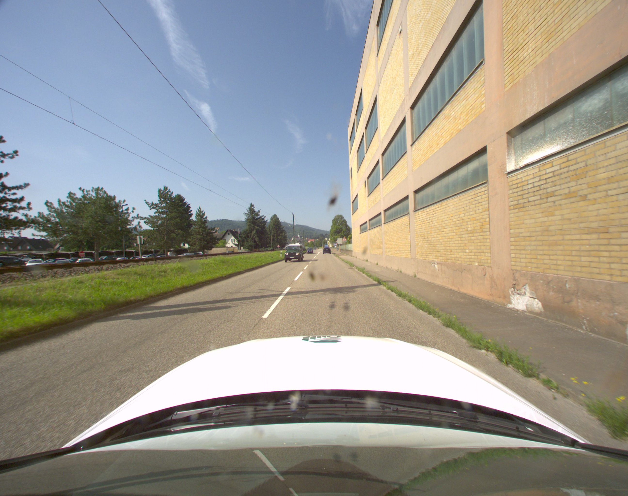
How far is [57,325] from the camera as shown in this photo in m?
4.54

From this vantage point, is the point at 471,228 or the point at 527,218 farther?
the point at 471,228

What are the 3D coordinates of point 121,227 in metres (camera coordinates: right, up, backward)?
(-20.84, 1.99, -24.89)

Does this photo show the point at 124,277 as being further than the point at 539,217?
Yes

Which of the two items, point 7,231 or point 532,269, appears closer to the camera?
point 532,269

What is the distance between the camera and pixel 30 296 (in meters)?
5.58

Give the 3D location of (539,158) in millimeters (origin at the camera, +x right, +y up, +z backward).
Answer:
(4024, 1593, -4279)

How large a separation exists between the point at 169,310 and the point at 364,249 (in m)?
19.8

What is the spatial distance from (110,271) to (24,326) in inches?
237

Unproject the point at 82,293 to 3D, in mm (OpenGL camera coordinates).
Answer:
(-6222, -1212, -6203)

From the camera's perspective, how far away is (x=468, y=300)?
19.4ft

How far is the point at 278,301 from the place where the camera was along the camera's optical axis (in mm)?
6695

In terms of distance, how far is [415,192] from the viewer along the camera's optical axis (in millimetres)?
10462

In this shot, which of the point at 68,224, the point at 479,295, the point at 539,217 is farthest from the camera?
the point at 68,224

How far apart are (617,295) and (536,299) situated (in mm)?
1335

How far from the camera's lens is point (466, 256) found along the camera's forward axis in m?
6.70

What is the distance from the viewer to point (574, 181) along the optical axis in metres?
3.72

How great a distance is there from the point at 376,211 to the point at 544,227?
44.8 feet

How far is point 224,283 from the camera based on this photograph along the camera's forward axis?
10.5 m

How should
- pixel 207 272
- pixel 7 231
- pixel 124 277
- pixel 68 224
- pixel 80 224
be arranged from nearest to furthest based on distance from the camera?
pixel 124 277, pixel 207 272, pixel 7 231, pixel 68 224, pixel 80 224

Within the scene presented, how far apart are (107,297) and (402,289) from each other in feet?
27.9

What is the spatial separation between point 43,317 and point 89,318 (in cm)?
73

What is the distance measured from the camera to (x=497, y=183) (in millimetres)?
5383
